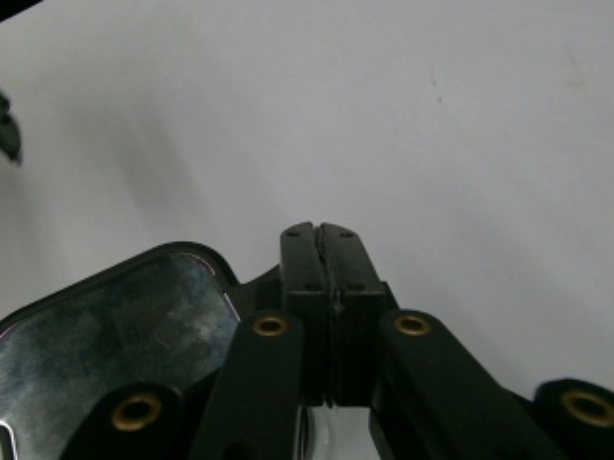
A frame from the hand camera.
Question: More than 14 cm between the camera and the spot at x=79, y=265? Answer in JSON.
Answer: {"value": true}

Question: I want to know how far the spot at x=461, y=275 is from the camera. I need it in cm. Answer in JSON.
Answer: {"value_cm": 20.1}

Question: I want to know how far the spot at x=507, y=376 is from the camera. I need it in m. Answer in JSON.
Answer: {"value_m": 0.179}

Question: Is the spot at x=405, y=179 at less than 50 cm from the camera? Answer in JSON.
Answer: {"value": true}

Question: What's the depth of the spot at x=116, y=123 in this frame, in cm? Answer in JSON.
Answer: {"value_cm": 28.8}

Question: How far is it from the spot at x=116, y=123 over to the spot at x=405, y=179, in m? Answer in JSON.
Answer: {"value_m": 0.204}

